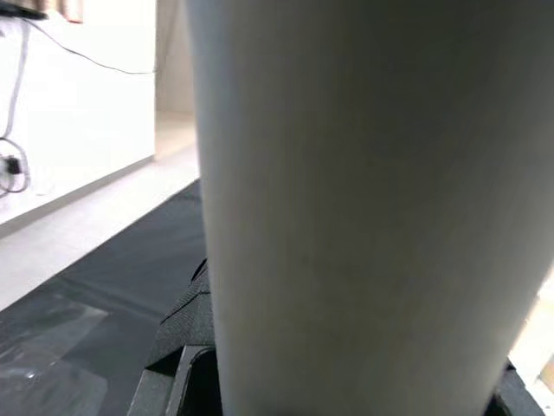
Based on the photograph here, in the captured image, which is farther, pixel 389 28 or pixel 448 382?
pixel 448 382

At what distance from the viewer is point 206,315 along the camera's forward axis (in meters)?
0.07

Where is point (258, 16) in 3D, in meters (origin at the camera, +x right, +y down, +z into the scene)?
(-0.002, -0.022, 0.040)

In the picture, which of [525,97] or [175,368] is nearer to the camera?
[525,97]

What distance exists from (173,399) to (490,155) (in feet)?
0.20

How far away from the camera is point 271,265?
5.2 centimetres

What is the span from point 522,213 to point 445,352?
0.081ft

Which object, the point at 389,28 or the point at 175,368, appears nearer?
the point at 389,28

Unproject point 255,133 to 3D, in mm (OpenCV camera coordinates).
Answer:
(-3, -9, 45)

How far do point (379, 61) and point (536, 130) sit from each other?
0.84 inches

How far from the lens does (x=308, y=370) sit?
57mm

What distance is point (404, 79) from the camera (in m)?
0.04

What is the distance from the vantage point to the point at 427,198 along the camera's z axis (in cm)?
4.5

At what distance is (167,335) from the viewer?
6.8cm

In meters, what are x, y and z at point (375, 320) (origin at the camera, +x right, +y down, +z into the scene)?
(0.015, 0.017, 0.052)

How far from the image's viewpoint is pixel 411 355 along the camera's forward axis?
5.5 cm

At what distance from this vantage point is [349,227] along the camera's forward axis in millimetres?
47

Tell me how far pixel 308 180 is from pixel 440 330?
0.104 feet

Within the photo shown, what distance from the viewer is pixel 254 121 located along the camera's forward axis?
45 millimetres

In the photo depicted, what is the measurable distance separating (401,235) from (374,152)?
0.040 ft
